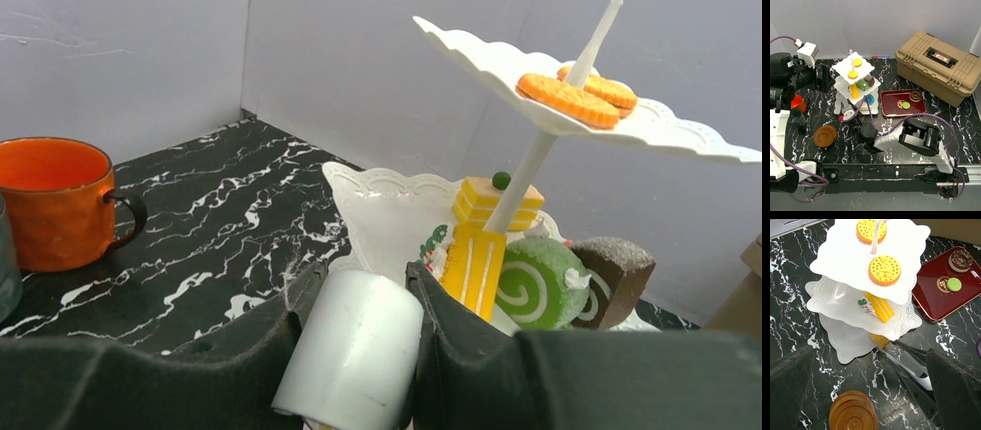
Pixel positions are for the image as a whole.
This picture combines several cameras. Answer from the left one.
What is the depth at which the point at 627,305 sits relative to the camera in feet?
0.85

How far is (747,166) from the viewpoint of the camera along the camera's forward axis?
0.49 metres

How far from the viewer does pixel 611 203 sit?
22.64 inches

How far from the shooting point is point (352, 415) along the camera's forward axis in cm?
6.9

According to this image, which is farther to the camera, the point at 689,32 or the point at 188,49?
the point at 188,49

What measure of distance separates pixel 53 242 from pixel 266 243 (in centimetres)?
18.5

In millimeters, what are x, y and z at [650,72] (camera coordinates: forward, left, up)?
(506, -329, 174)

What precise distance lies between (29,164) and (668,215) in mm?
706

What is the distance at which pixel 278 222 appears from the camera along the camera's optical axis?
49.5 centimetres

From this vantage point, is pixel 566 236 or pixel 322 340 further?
pixel 566 236

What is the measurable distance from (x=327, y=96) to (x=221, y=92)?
0.586 ft

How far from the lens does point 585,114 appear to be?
0.569 ft

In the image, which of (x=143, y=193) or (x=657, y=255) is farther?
(x=657, y=255)

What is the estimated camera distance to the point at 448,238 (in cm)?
24.4

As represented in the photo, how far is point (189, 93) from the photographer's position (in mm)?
634

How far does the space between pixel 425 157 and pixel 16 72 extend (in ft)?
1.63

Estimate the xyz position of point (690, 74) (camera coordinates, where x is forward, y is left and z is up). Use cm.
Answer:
(49.0, -36.8, 16.7)
